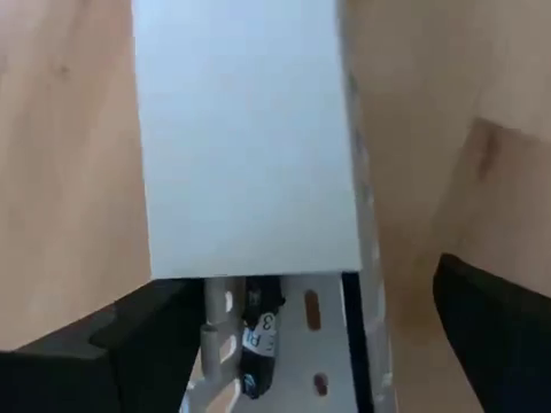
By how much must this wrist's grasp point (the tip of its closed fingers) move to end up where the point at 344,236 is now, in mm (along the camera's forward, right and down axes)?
(-29, 2, -13)

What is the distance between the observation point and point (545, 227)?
12.5 cm

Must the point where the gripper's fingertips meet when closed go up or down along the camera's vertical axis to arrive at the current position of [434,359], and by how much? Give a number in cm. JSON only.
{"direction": "down", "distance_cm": 3.4}

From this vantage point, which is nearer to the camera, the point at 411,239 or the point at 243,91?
the point at 243,91

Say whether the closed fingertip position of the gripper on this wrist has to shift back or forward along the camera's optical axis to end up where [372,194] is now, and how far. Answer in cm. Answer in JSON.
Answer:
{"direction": "forward", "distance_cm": 2.1}

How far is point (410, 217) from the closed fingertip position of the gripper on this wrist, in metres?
0.04

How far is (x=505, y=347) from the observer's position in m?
0.07

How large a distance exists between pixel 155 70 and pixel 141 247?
70 millimetres

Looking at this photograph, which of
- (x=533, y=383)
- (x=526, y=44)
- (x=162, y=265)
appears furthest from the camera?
(x=526, y=44)

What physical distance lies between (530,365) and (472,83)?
9.7 centimetres

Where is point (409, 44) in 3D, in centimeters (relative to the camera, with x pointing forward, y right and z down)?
(13.0, 4.7, -5.8)

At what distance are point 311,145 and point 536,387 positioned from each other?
0.06m

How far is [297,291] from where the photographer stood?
122 mm

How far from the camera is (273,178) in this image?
0.08 metres

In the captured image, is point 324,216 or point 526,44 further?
point 526,44

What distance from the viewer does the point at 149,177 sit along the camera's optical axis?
3.52 inches

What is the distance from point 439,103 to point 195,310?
0.346 ft

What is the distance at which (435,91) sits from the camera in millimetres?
129

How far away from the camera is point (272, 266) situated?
0.08 m

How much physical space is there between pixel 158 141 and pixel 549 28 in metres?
0.14

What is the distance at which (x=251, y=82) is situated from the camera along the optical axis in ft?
0.28

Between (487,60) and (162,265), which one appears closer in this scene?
(162,265)

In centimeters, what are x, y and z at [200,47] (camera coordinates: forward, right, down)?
(8.8, -1.8, -3.7)

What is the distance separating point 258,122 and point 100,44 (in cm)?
9.2

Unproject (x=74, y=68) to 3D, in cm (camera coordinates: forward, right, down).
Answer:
(14.1, -7.6, -5.2)

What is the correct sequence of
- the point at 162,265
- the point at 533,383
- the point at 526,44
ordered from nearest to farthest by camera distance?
the point at 533,383
the point at 162,265
the point at 526,44

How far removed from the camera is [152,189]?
8.9 centimetres
